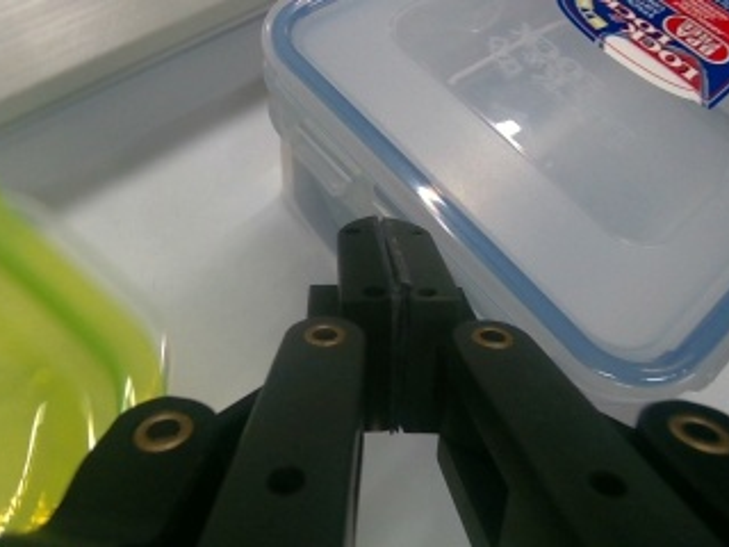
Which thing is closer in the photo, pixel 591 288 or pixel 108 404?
pixel 108 404

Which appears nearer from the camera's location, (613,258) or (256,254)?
(256,254)

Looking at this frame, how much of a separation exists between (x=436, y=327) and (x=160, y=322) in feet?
0.32

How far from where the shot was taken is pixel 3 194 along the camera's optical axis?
0.526 feet

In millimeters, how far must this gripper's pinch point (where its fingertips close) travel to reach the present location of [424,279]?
21

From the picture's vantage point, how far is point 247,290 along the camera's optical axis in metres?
0.16

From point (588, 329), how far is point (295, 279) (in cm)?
10.1

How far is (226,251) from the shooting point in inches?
6.44

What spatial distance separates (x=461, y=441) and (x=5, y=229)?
157 mm

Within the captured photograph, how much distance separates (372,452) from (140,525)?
101mm

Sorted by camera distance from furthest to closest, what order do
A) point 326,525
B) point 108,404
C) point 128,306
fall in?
point 128,306
point 108,404
point 326,525

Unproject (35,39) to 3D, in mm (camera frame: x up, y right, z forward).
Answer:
(84, -119, 173)

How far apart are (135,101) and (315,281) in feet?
0.33

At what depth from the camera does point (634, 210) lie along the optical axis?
19.3 centimetres

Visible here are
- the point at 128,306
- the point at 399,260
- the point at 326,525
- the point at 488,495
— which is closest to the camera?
the point at 326,525

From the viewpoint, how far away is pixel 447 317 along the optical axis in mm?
86

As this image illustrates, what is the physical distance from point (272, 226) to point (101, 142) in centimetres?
7.1

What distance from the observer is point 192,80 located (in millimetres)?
194

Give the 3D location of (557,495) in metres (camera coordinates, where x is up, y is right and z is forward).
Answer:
(-0.023, 0.019, 0.051)

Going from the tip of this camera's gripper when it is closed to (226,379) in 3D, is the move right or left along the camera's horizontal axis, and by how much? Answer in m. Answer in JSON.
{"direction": "left", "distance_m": 0.047}

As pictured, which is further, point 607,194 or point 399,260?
point 607,194

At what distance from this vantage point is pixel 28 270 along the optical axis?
0.15m

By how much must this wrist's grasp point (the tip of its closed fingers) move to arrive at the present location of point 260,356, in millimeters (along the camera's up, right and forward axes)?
(-23, -37, 38)

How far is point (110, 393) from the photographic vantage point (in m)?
0.13

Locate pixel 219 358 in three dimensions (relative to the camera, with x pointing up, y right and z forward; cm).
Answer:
(-2.6, -4.4, 14.7)

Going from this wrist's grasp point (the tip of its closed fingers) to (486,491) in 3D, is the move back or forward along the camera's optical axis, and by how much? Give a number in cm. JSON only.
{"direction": "back", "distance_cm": 4.2}

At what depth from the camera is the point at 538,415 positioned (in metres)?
0.06
